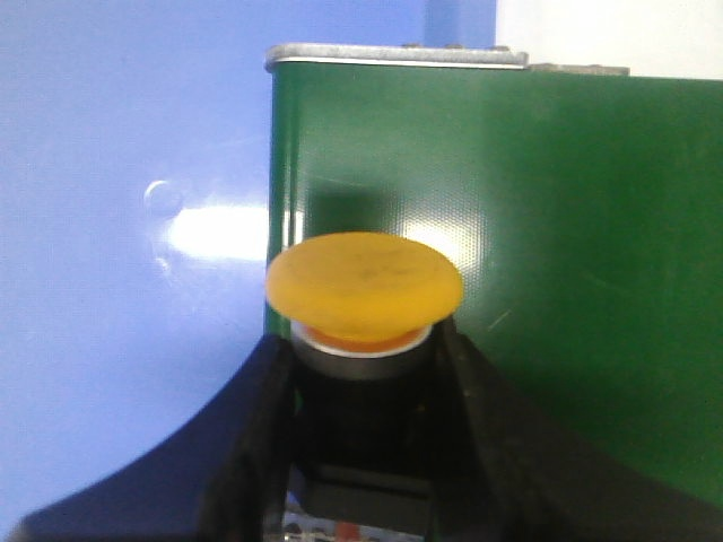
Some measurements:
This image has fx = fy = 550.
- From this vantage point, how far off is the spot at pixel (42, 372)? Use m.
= 0.238
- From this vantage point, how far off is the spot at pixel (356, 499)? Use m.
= 0.110
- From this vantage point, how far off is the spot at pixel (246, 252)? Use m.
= 0.239
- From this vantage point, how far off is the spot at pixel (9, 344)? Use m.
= 0.239
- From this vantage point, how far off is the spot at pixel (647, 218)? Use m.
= 0.178
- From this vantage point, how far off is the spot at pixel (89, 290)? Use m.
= 0.238
